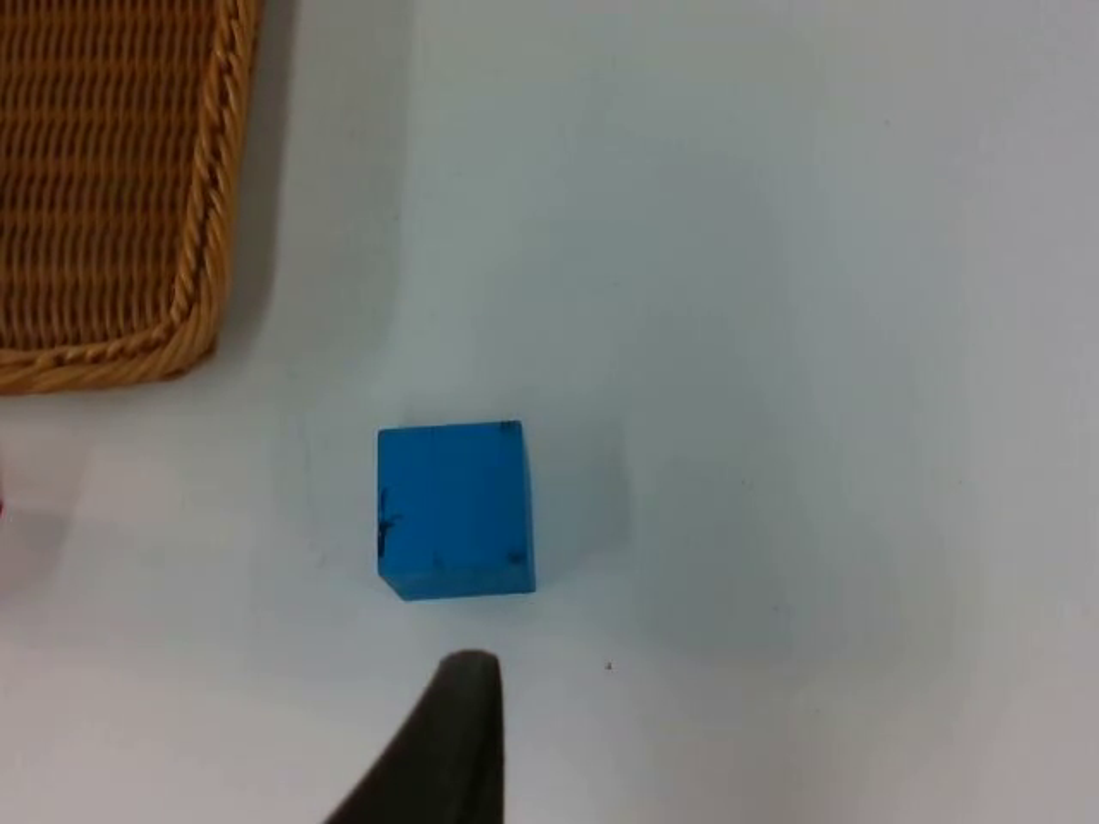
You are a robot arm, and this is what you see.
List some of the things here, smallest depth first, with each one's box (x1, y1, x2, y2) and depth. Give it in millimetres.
1. blue cube: [376, 421, 536, 601], 343 mm
2. brown wicker basket: [0, 0, 259, 393], 443 mm

